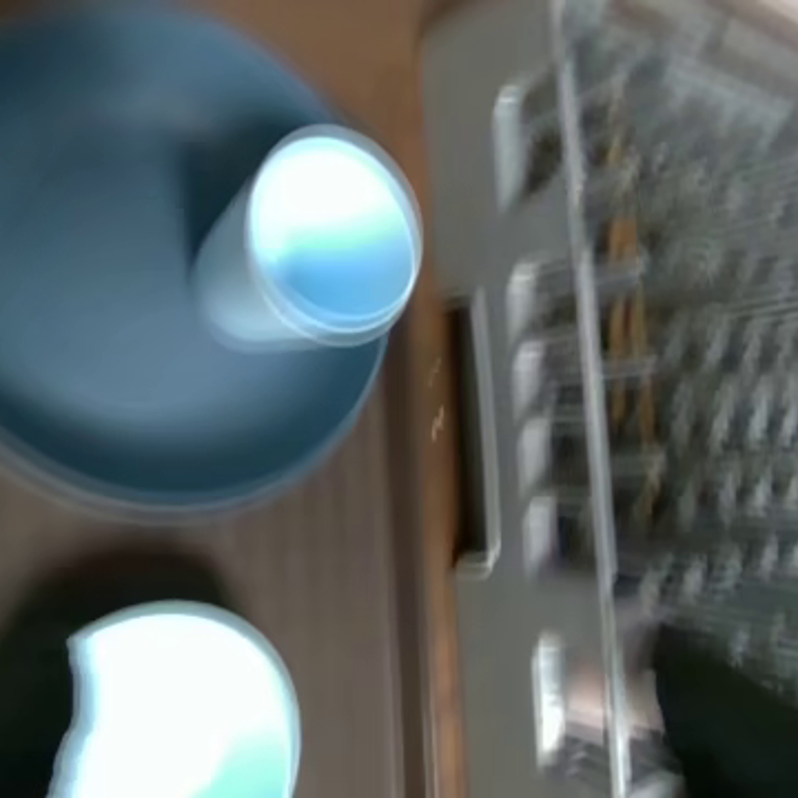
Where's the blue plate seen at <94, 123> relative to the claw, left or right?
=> left
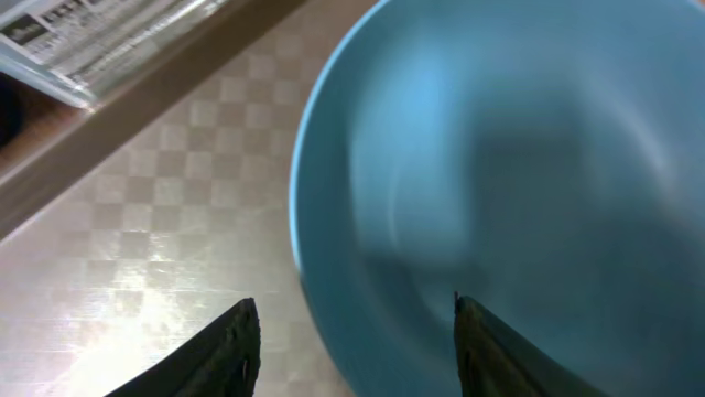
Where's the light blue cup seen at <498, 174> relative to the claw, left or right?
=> right
